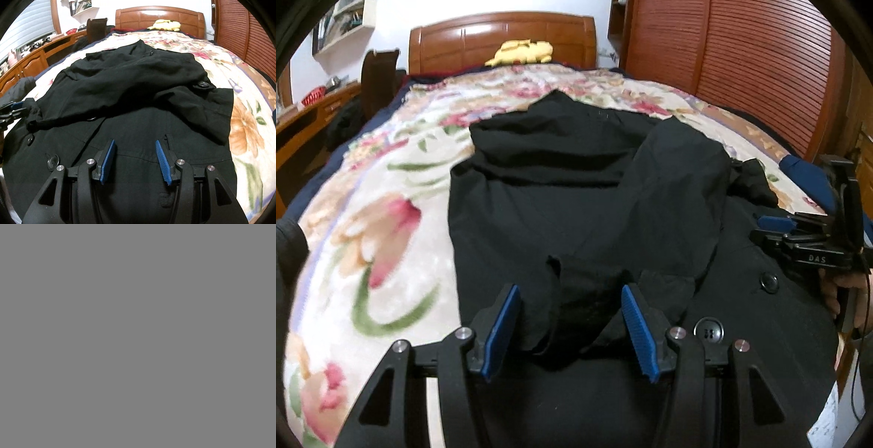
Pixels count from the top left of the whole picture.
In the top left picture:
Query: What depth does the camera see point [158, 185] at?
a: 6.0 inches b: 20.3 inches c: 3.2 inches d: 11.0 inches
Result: c
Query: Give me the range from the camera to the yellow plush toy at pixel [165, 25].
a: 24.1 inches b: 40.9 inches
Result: b
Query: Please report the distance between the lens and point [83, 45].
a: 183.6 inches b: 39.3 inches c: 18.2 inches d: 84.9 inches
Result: b
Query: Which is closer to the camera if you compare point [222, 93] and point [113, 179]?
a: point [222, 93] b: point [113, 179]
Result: b
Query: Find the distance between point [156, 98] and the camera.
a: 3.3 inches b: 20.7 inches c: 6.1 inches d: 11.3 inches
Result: c
